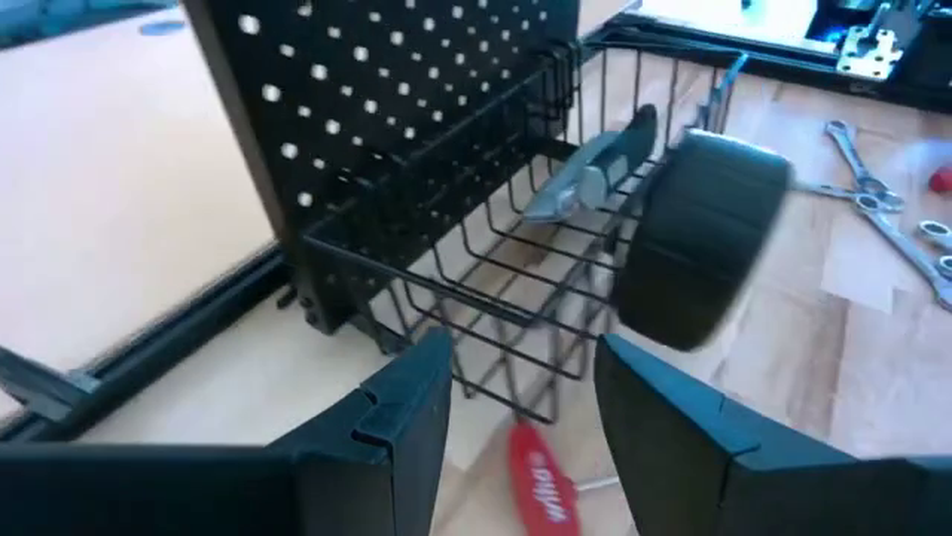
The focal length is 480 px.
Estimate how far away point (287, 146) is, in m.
0.207
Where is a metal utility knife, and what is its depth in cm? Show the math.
Location: (613, 154)
Edge pixels: (577, 151), (613, 187)
Size in the image = √((613 - 577)² + (187 - 151)²) = 51 px
Actual size ≈ 3.8 cm
Distance from the camera = focal length · actual size / size in the image = 480 · 3.8 / 51 = 35.8 cm
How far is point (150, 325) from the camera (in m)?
0.295
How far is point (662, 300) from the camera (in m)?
0.204
